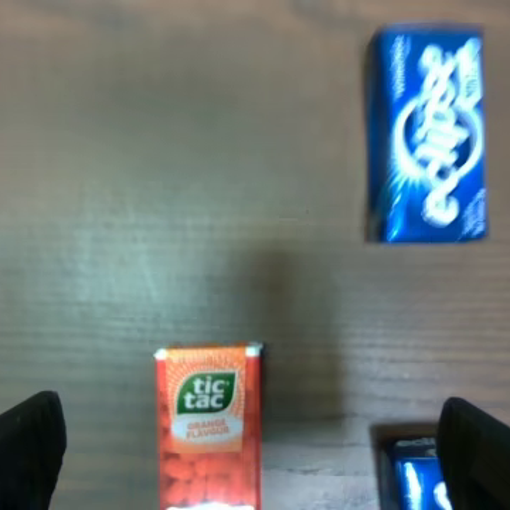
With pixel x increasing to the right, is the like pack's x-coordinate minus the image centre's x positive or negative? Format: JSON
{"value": "positive"}
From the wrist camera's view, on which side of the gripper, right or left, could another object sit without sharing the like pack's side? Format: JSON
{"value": "left"}
